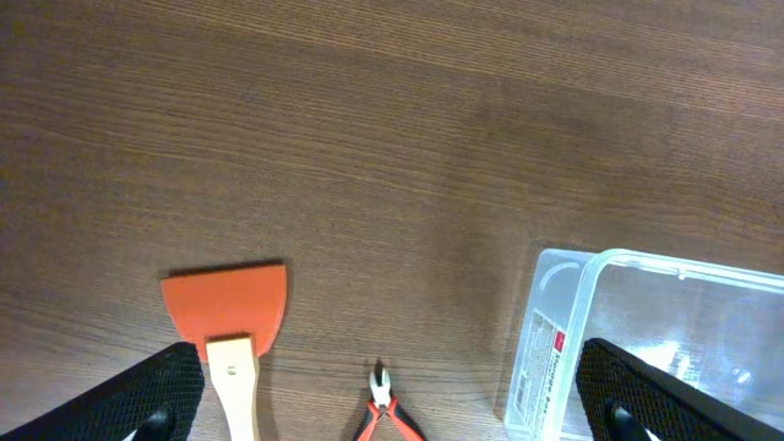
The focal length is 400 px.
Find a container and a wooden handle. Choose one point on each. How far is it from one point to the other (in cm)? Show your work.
Container: pixel (690, 312), depth: about 34.4 cm
Wooden handle: pixel (233, 360), depth: about 30.8 cm
Gap across the image: about 38.5 cm
Depth gap = 34.4 - 30.8 = 3.6 cm
Total distance = sqrt(gap across the image^2 + depth gap^2) = sqrt(38.5^2 + 3.6^2) = 38.7 cm
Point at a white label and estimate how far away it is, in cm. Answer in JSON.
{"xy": [545, 338], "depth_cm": 28.1}
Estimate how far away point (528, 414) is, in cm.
28.1
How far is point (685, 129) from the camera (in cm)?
33.5
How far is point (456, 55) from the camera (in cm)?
32.2
